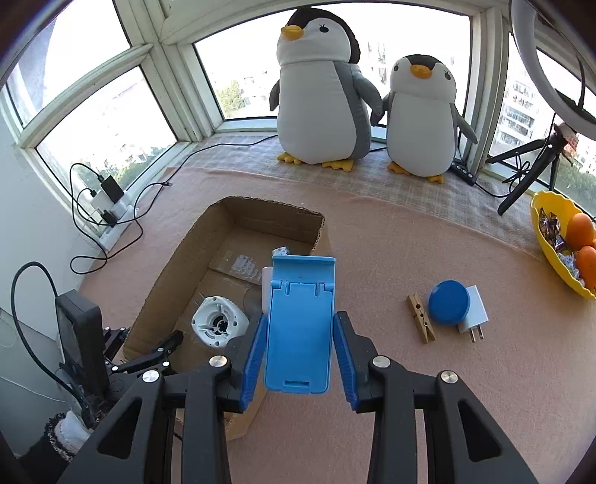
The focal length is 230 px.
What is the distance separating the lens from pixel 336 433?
180 mm

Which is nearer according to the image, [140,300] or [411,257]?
[411,257]

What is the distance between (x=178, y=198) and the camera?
0.443 metres

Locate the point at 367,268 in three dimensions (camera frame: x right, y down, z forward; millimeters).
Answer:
(83, 12, 273)

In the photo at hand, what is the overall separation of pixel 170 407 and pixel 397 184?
0.394 meters

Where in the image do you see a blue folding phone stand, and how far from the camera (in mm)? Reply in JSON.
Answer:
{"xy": [300, 324], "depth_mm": 122}

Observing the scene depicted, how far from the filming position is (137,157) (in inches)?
19.12

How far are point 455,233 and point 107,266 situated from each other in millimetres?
665

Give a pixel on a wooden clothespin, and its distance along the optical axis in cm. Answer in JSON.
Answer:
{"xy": [421, 318], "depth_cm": 21.6}

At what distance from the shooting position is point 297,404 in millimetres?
205

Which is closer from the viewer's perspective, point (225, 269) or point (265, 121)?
point (225, 269)

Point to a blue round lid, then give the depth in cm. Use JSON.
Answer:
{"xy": [449, 302], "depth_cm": 20.4}

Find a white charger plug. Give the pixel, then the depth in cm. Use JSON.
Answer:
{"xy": [473, 315], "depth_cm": 19.2}

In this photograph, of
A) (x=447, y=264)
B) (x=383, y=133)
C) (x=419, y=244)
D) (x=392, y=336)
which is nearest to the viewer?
(x=392, y=336)

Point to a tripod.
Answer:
(529, 175)

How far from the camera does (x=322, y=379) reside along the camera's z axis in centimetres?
11.1

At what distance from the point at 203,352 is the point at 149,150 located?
1.957 ft

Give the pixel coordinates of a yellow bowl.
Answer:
[551,257]

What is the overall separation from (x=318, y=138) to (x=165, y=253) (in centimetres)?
33.3

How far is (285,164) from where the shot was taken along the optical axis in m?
0.427

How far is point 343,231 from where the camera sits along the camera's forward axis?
310mm

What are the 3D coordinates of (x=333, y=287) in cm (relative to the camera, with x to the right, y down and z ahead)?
(2.0, 1.6, 13.0)

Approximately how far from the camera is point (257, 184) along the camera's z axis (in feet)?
1.319
